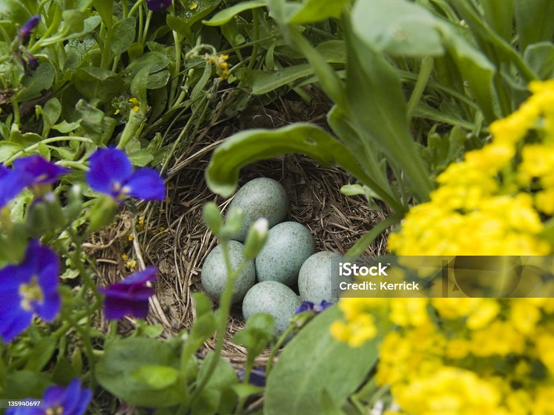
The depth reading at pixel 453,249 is 20.9 cm.
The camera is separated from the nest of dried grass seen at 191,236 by 38.3 cm.
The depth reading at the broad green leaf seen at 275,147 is 26.9 cm.
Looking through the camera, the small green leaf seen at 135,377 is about 23.8 cm away.
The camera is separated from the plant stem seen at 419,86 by 29.3 cm.
